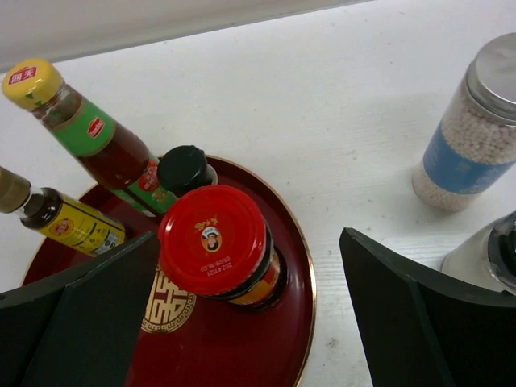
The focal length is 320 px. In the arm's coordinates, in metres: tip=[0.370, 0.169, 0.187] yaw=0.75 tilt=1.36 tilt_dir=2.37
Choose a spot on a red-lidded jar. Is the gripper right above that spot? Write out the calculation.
Red-lidded jar: pixel (219, 255)
Going straight down, the gripper lands at: (262, 255)
Error right in the picture ≈ -0.023 m
Error up in the picture ≈ 0.000 m
Picture right, in the arm's axes = (cos(yaw), sin(yaw)) = (cos(0.75), sin(0.75)) = (0.732, 0.682)
Picture up, in the arm's axes = (-sin(yaw), cos(yaw)) = (-0.682, 0.732)
Move = error right · picture right + error up · picture up = -0.023 · (0.732, 0.682) + 0.000 · (-0.682, 0.732) = (-0.017, -0.016) m
Goal = tip + move = (0.370, 0.169) + (-0.017, -0.016) = (0.353, 0.153) m
Length of the move = √((-0.017)² + (-0.016)²) = 0.023 m
Lined up (within 0.02 m)? 0.023 ≥ 0.02, so no
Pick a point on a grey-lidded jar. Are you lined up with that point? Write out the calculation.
Grey-lidded jar: pixel (470, 152)
Going straight down, the gripper lands at: (262, 255)
Error right in the picture ≈ 0.140 m
Error up in the picture ≈ 0.073 m
Picture right, in the arm's axes = (cos(yaw), sin(yaw)) = (cos(0.75), sin(0.75)) = (0.732, 0.682)
Picture up, in the arm's axes = (-sin(yaw), cos(yaw)) = (-0.682, 0.732)
Move = error right · picture right + error up · picture up = 0.140 · (0.732, 0.682) + 0.073 · (-0.682, 0.732) = (0.053, 0.149) m
Goal = tip + move = (0.370, 0.169) + (0.053, 0.149) = (0.423, 0.318) m
Length of the move = √(0.053² + 0.149²) = 0.158 m
Lined up (within 0.02 m)? 0.158 ≥ 0.02, so no
